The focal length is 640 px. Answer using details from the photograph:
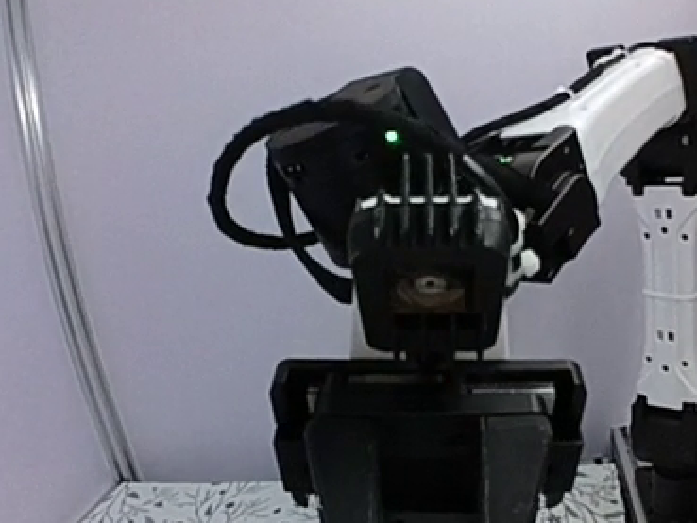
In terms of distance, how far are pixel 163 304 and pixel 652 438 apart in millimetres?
651

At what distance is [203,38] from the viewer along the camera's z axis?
0.784 m

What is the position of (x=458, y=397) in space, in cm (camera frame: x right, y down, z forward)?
(3.3, 4.2, 19.2)

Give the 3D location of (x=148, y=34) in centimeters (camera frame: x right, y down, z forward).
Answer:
(-27.0, -30.1, 80.0)

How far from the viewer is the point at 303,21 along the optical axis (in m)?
0.749

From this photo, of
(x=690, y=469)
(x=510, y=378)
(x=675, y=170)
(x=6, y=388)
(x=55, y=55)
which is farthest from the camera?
(x=55, y=55)

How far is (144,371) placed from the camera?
0.914 m

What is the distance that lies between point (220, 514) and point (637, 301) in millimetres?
583

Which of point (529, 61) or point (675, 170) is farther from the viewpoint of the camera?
point (529, 61)

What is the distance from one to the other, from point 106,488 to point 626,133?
0.884m

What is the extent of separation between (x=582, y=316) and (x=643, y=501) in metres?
0.238

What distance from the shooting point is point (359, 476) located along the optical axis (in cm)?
17.5

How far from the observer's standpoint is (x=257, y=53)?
0.772 m

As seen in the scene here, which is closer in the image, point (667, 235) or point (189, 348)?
point (667, 235)

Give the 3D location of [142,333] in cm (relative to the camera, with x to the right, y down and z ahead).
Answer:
(-29.9, 10.0, 90.1)

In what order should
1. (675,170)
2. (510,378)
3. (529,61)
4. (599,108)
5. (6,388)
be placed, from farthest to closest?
(6,388), (529,61), (675,170), (599,108), (510,378)

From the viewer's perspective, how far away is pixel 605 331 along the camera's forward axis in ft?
2.416

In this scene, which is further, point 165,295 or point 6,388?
point 165,295

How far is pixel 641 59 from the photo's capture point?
403 mm

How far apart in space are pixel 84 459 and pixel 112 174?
414 mm

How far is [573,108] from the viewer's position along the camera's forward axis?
351mm

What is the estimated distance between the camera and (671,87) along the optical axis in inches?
15.96

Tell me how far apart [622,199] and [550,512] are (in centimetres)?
36.6
